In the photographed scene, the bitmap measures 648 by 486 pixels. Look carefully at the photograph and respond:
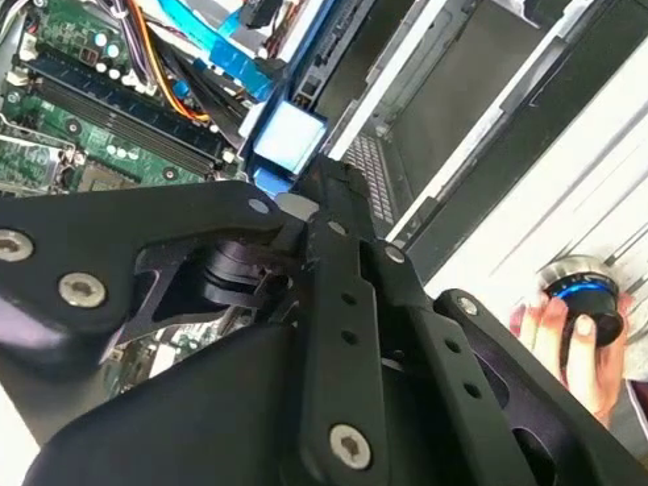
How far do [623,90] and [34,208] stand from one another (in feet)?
1.327

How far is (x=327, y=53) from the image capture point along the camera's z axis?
204 mm

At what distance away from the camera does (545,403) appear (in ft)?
0.333

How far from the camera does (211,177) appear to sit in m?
0.367

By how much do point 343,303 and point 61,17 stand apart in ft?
1.070

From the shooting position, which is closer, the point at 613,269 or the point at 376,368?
the point at 376,368

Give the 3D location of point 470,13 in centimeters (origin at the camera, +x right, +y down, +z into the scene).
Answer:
(9.3, -14.5, 32.8)

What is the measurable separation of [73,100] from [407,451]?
33.3cm

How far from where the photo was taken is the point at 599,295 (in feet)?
1.412

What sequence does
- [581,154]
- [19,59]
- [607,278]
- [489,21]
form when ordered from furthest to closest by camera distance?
[607,278]
[581,154]
[19,59]
[489,21]

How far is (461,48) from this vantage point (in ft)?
1.036

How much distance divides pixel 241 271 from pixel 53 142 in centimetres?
32.1

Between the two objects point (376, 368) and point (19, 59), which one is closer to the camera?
point (376, 368)

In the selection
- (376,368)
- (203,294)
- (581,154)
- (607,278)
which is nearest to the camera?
(376,368)

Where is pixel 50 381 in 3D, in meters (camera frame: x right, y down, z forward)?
(-0.036, 0.018, 0.067)

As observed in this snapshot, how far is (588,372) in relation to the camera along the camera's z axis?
0.426m

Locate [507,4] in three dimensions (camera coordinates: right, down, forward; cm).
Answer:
(7.0, -9.1, 19.7)

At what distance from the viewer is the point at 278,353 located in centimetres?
8.2

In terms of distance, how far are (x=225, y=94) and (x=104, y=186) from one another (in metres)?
0.147

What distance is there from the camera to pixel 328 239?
0.120 meters

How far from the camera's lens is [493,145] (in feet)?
0.669

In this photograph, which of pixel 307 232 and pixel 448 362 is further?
pixel 307 232

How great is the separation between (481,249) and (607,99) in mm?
147
